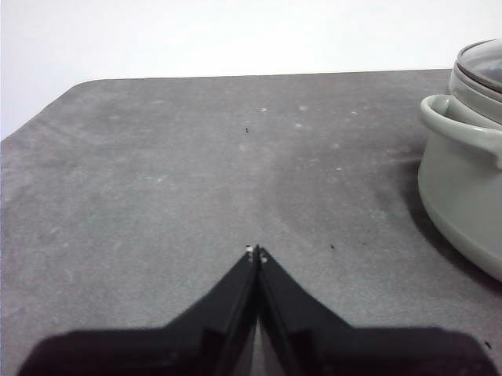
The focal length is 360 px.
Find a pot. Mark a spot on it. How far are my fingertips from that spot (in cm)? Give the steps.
Where the fingertips would meet: pixel (256, 260), depth ≈ 13.3 cm
Pot: pixel (462, 195), depth ≈ 25.9 cm
Ahead = object depth − fingertip depth = 25.9 − 13.3 = 12.6 cm
Right of the fingertips ≈ 14.9 cm
Down from the fingertips ≈ -2.2 cm
Straight-line distance = √(ahead² + right² + down²) = √(12.6² + 14.9² + (-2.2)²) = 19.6 cm
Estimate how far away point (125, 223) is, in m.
0.35
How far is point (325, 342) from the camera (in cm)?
5.4
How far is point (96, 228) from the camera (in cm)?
34.2
